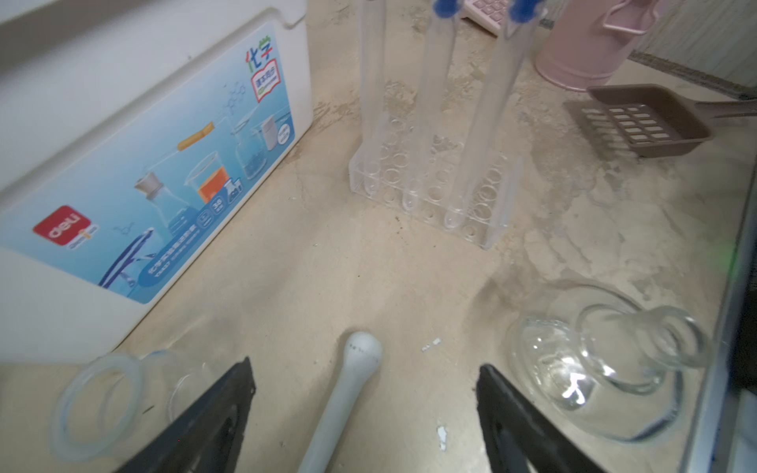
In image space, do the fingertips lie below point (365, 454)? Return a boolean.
False.

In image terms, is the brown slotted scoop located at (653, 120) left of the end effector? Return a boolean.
False

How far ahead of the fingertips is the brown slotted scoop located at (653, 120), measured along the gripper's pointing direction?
The brown slotted scoop located at (653, 120) is 25.7 cm ahead.

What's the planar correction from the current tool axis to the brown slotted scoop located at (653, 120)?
To line the gripper up with the brown slotted scoop located at (653, 120) in its own frame, it should move 33.7 cm right and 5.5 cm up.

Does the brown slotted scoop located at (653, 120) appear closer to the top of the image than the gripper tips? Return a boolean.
True.

